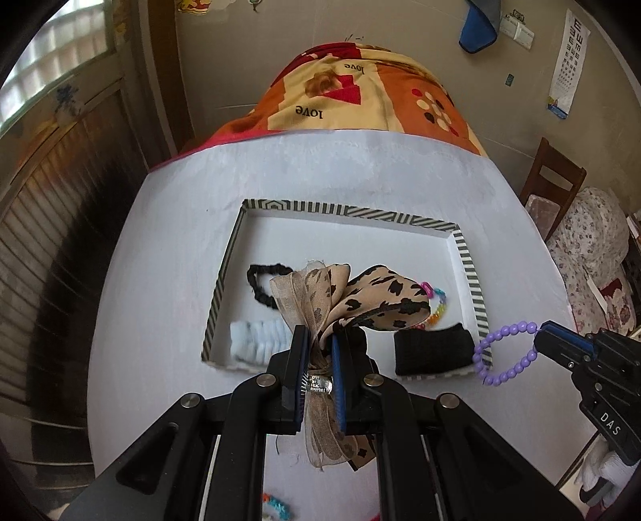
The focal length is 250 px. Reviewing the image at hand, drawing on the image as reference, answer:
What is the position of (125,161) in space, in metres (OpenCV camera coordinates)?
(-0.457, -0.251, 0.402)

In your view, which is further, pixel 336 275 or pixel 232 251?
pixel 232 251

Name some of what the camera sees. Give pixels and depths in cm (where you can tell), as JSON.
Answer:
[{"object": "leopard-print bow", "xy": [360, 299], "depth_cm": 10.6}, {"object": "purple bead bracelet", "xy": [506, 354]}, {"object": "striped tray", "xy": [466, 256], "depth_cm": 31.7}, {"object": "bench", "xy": [168, 289], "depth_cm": 28.3}]

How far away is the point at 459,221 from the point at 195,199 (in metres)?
0.465

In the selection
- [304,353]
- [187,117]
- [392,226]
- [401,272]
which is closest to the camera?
[304,353]

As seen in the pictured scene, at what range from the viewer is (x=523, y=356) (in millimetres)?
272

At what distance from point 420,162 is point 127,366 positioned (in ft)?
1.854

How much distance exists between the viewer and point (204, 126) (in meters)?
0.638

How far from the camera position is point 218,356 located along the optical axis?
240 mm

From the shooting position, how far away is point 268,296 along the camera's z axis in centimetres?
28.4

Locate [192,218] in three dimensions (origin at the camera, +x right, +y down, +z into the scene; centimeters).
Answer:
(-20.1, -7.9, 34.5)

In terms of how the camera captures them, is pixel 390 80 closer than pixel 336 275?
No

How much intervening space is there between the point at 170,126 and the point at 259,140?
1.317 feet

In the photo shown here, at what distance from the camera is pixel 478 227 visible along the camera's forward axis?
0.399m

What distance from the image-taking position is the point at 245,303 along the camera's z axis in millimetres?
284

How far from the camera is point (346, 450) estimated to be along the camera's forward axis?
4.03 inches

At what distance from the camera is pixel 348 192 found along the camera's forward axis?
0.376 metres

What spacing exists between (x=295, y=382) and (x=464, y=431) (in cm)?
5.8
